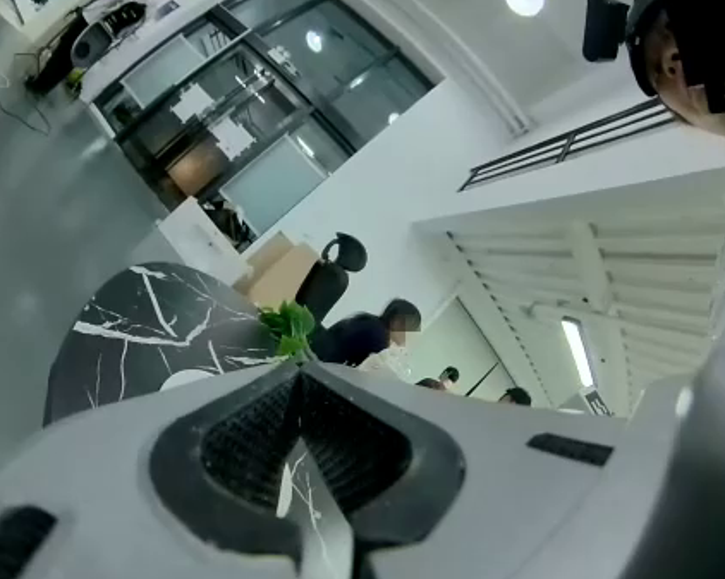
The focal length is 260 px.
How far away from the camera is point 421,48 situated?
2.99m

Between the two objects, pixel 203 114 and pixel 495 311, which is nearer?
pixel 203 114

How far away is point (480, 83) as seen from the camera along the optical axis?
3104 mm

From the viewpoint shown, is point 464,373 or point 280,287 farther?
point 464,373

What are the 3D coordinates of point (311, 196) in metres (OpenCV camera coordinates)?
(-0.568, -1.082, 2.859)

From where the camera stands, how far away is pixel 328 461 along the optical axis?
0.319 ft

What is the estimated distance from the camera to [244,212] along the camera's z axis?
9.658 ft

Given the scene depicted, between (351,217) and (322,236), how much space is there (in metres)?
0.42

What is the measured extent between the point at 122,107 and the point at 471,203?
4.89 metres

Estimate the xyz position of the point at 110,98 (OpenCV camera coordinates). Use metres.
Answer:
(-3.671, -2.779, 2.015)

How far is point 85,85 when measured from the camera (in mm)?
1486

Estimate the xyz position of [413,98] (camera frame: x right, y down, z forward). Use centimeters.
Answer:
(93.8, -288.0, 342.9)

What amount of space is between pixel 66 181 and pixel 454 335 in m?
4.73

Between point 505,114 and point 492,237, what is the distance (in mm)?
2174

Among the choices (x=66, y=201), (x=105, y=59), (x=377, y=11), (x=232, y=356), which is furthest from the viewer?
(x=377, y=11)

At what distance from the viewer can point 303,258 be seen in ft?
9.23

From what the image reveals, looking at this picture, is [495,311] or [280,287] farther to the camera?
[495,311]

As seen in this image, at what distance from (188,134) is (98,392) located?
3.83 metres

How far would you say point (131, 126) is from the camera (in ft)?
7.17

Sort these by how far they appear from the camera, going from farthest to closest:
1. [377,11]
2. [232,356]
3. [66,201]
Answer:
[377,11], [66,201], [232,356]

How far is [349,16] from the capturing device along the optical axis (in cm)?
291.1

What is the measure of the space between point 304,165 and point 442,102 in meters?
2.22

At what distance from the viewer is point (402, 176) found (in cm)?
315.3
